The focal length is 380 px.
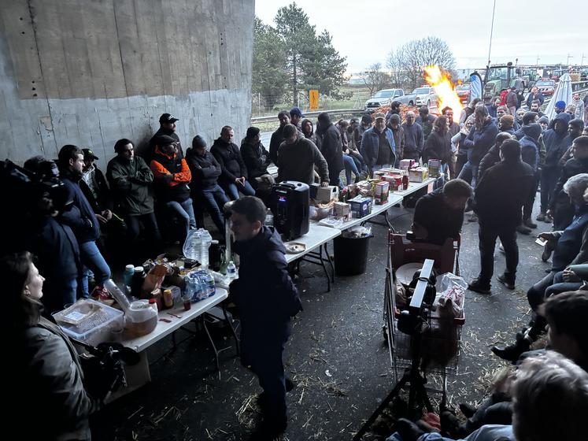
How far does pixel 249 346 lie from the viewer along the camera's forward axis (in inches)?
108

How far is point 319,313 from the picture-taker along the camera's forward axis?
179 inches

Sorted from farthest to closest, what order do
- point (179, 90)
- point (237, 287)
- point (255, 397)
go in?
point (179, 90)
point (255, 397)
point (237, 287)

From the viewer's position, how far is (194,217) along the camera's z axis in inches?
246

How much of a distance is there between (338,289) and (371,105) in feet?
67.2

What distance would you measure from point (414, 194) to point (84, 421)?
739 cm

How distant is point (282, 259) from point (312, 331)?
6.07ft

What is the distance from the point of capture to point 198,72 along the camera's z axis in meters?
7.13

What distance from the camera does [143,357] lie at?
3.45 meters

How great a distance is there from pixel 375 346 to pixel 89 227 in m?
3.28

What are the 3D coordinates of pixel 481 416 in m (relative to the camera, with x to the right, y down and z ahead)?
(0.99, 1.03, 2.02)

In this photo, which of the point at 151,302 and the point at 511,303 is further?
the point at 511,303

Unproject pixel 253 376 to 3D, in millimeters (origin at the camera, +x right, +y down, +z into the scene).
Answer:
(-374, 1449, 3578)

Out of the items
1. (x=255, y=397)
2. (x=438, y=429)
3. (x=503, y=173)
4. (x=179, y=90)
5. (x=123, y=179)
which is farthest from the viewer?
(x=179, y=90)

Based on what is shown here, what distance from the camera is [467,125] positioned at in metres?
9.29

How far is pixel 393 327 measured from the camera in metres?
3.09

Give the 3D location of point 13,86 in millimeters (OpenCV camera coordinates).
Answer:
(-3407, -1632, 4668)

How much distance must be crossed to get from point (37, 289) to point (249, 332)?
4.34 ft

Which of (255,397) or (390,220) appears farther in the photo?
(390,220)

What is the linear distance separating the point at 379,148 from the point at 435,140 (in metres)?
1.17

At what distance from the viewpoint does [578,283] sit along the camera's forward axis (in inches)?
129

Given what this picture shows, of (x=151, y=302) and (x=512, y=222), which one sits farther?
(x=512, y=222)

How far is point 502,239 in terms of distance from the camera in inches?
188
